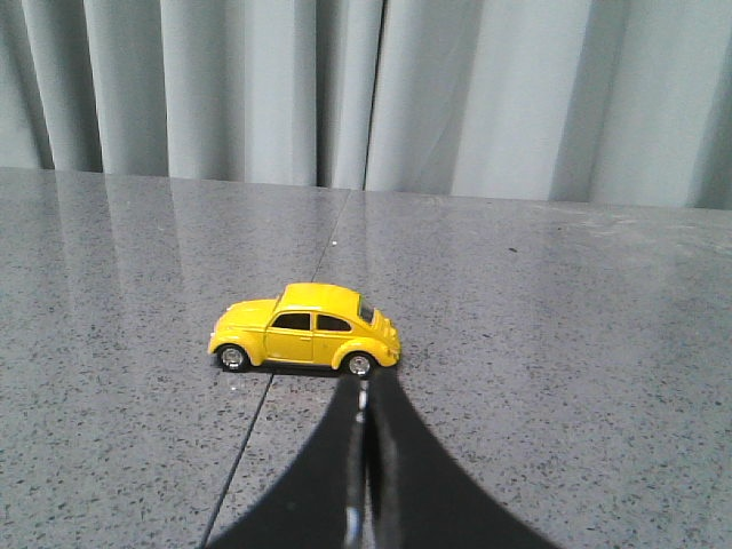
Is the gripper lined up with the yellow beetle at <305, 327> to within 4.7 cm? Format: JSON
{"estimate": false}
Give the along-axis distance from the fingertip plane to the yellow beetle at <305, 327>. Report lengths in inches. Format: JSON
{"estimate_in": 6.7}
